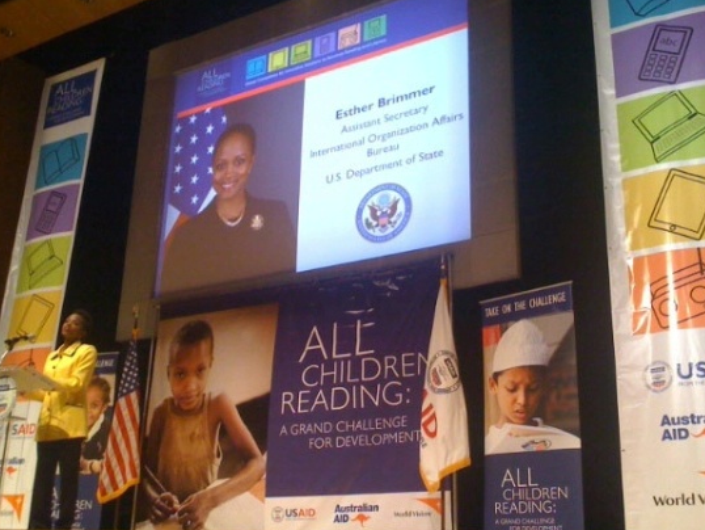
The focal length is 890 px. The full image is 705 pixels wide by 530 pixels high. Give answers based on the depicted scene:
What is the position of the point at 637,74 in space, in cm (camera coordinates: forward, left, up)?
(384, -123, 82)

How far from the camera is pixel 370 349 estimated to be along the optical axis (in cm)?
413

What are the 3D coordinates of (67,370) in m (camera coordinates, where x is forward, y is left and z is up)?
(3.96, 1.26, -0.47)

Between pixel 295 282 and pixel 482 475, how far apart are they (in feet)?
4.34

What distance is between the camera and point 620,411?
3.40 metres

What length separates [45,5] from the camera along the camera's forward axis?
5.44m

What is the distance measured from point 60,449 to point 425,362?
1661 mm

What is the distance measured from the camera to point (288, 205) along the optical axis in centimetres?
453

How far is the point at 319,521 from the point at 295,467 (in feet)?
0.95

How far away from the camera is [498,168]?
3.98 meters

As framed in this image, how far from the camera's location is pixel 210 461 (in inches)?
172

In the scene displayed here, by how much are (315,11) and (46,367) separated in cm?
236

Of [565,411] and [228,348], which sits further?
[228,348]

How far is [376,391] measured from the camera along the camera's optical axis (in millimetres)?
4043

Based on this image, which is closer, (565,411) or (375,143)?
(565,411)

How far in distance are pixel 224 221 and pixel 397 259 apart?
3.57ft

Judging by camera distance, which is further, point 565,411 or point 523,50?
point 523,50

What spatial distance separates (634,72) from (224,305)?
2281mm

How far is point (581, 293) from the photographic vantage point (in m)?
3.78

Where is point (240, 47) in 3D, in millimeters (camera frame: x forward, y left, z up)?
(5132, 643, 1245)

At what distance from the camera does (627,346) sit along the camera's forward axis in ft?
11.4
